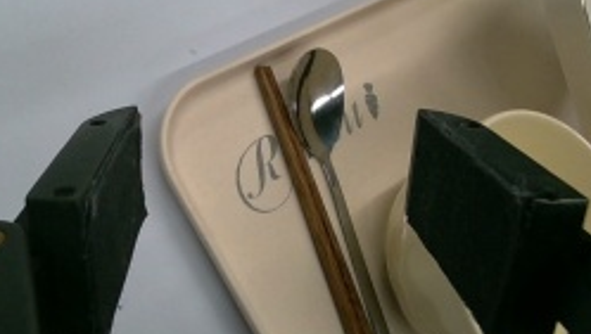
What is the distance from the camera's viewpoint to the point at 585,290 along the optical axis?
77 millimetres

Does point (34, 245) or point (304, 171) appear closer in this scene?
point (34, 245)

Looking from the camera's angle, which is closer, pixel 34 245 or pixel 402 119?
pixel 34 245

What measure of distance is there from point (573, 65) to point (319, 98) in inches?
4.81

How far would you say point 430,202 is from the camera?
10.3 cm

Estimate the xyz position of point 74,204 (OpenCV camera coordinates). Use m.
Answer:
(-0.031, 0.005, 0.069)

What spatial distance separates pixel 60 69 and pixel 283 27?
11.7cm

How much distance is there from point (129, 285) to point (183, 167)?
0.175 ft

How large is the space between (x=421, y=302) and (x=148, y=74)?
0.152m

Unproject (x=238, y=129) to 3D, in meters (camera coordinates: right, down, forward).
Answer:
(-0.027, -0.018, 0.236)

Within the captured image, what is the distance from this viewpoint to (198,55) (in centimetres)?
23.7

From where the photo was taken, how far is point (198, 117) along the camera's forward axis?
0.740 ft

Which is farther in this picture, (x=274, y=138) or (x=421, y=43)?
(x=421, y=43)

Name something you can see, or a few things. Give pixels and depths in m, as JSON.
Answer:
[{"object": "spoon", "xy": [321, 107], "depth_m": 0.248}]

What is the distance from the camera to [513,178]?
0.082m

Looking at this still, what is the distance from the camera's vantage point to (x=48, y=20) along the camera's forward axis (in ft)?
0.673

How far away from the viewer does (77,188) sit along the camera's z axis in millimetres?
72

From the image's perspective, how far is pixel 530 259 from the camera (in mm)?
79
